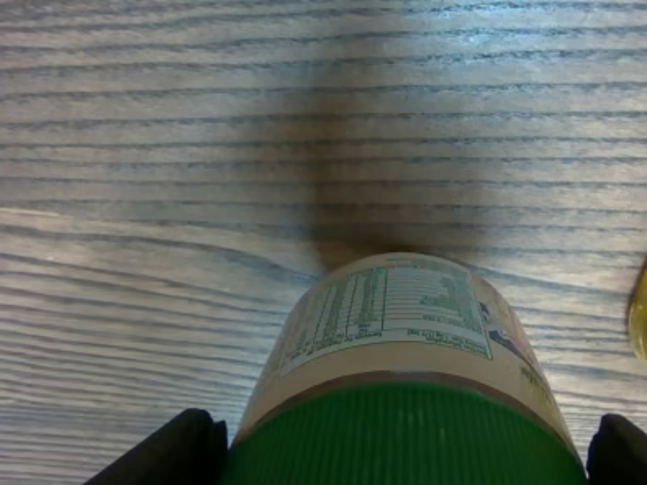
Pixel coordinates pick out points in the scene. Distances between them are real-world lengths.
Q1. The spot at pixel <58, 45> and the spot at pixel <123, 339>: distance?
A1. 9.4 centimetres

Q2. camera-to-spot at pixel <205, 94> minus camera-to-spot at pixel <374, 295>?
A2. 5.4 centimetres

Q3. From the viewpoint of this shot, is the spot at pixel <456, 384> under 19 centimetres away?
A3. yes

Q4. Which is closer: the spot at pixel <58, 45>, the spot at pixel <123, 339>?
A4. the spot at pixel <58, 45>

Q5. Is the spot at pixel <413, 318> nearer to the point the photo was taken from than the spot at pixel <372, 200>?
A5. yes

